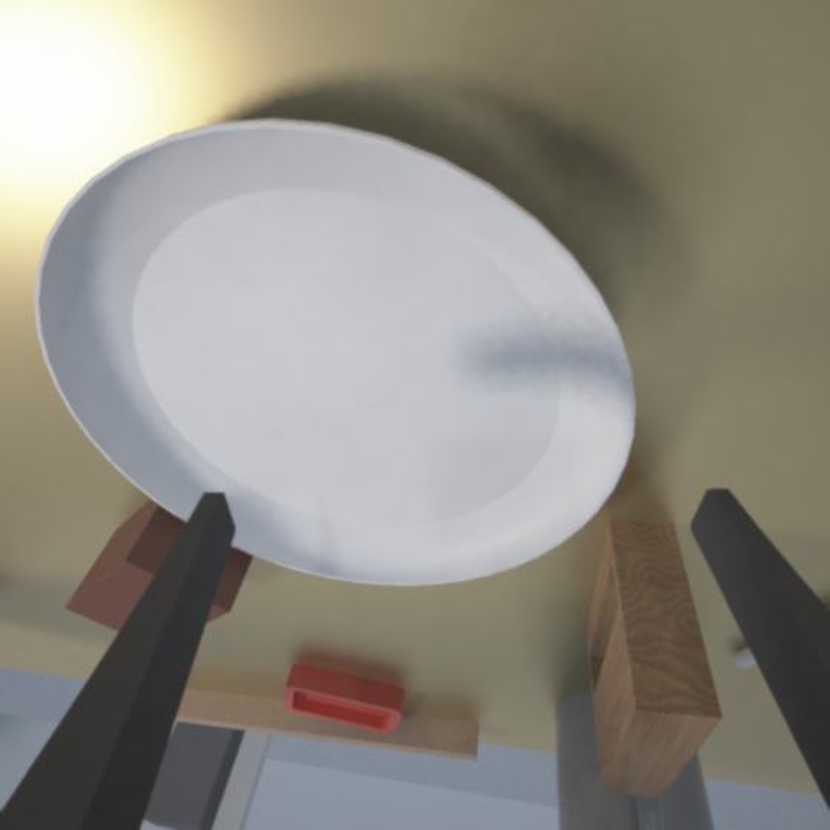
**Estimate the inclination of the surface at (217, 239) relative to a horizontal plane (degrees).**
0 degrees

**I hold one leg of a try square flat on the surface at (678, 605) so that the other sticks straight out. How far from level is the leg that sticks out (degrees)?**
0 degrees

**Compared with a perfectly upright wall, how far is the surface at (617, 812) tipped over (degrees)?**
0 degrees

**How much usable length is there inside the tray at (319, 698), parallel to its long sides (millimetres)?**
64 millimeters

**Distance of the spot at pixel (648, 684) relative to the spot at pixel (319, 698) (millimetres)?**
271 millimeters

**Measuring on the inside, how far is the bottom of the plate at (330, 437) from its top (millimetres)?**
15 millimeters

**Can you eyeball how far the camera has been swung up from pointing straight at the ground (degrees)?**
44 degrees

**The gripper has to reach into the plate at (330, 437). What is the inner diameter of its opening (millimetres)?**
163 millimeters

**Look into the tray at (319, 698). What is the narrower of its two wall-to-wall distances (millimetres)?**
39 millimeters

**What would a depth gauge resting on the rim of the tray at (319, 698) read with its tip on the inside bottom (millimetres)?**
8 millimeters

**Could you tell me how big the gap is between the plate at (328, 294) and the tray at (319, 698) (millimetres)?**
157 millimeters

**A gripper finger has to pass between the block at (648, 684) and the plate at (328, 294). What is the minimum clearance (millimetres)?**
23 millimeters

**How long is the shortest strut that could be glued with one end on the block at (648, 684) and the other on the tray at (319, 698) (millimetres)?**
144 millimeters

